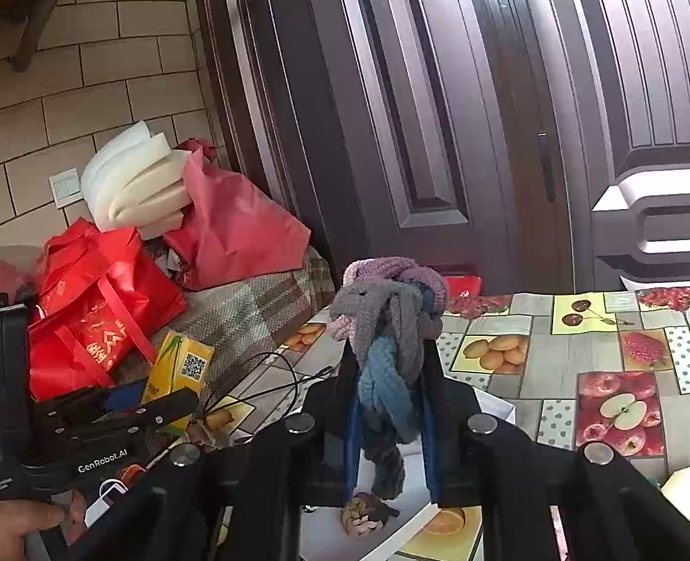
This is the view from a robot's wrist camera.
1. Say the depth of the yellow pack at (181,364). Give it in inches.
That's 9.9in.
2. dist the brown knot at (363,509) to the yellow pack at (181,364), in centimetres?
Estimated: 26.6cm.
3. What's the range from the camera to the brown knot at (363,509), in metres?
The camera is 0.375m from the brown knot at (363,509).
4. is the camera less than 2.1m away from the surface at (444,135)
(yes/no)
Yes.
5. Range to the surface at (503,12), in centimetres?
Depth: 58.1cm.
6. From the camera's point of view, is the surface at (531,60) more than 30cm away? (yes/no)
Yes.
